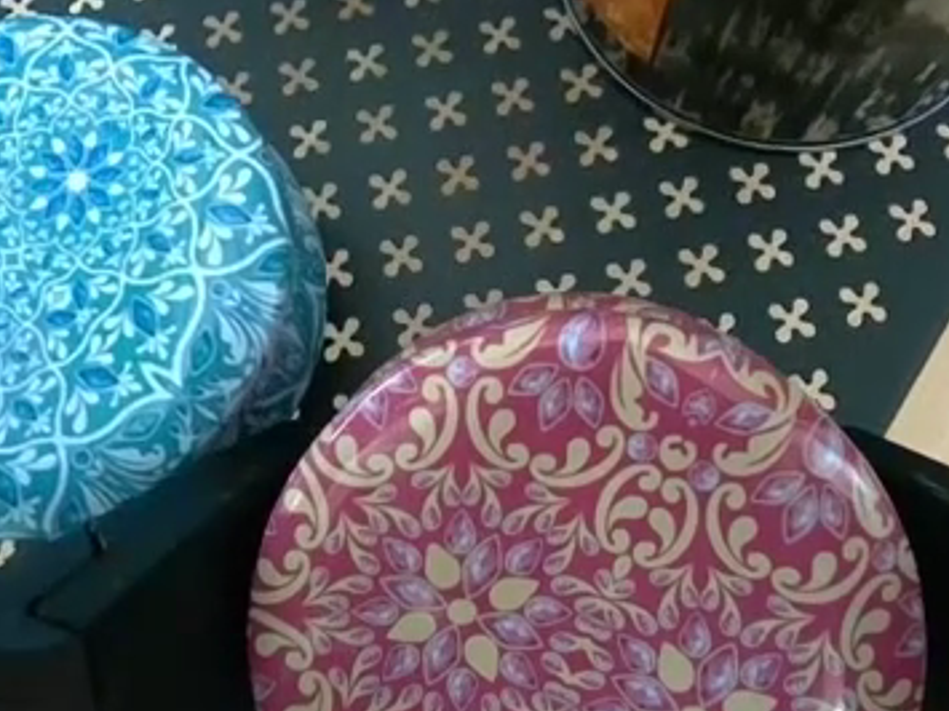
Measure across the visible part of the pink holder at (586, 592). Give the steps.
Actual size ≈ 5.7 cm
Edge pixels: (265, 539), (904, 539)
Apparent size = 904 - 265 = 639 px
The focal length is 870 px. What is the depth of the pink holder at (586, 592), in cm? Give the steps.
Distance from the camera = focal length * actual size / apparent size = 870 * 5.7 / 639 = 7.8 cm
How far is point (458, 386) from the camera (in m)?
0.077
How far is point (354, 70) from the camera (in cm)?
14.2
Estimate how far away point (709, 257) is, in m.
0.134
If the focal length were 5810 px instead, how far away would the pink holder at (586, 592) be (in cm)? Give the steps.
Distance from the camera = focal length * actual size / apparent size = 5810 * 5.7 / 639 = 51.8 cm
